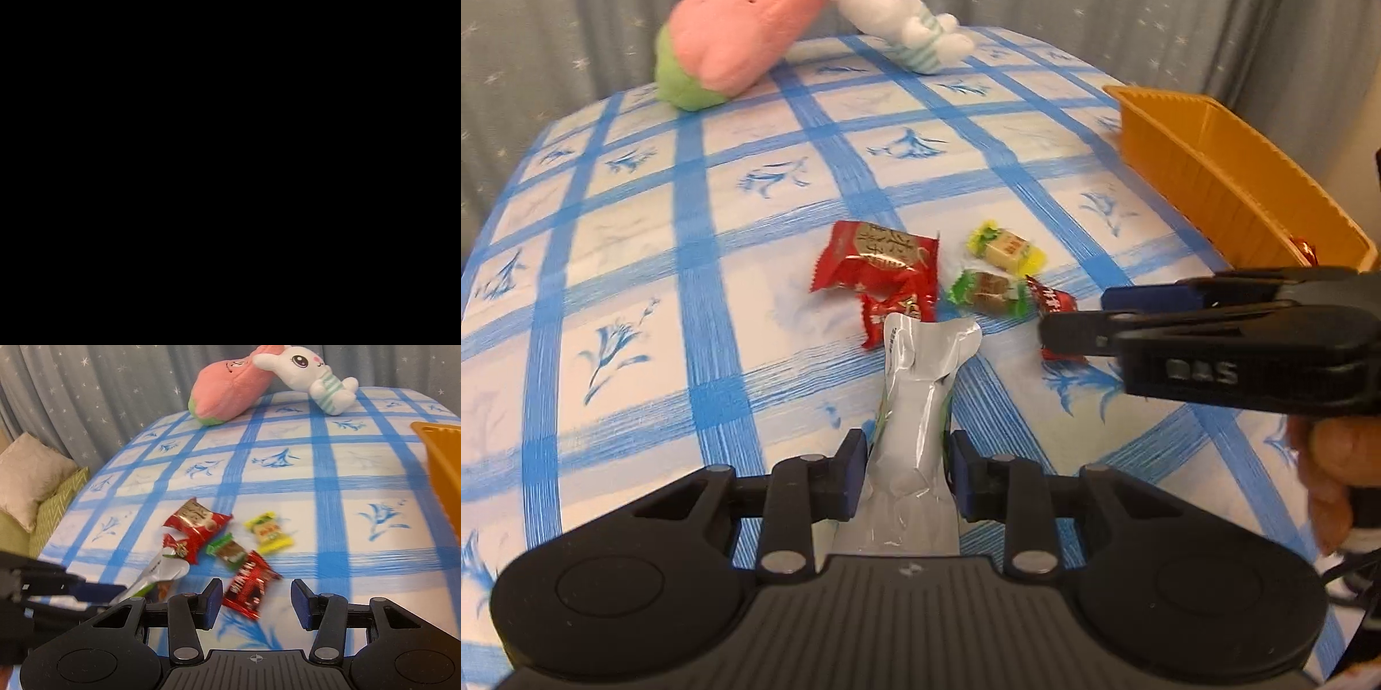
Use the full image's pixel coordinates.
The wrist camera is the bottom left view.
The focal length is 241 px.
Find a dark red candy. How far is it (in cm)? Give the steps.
Position in the image: (248, 587)
Edges: (234, 575), (264, 593)
Apparent size = √((264 − 234)² + (593 − 575)²) = 35 px
True size ≈ 2.6 cm
Distance from the camera = focal length × true size / apparent size = 241 × 2.6 / 35 = 17.9 cm
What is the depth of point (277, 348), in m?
0.35
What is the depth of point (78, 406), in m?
0.71
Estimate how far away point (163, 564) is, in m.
0.19
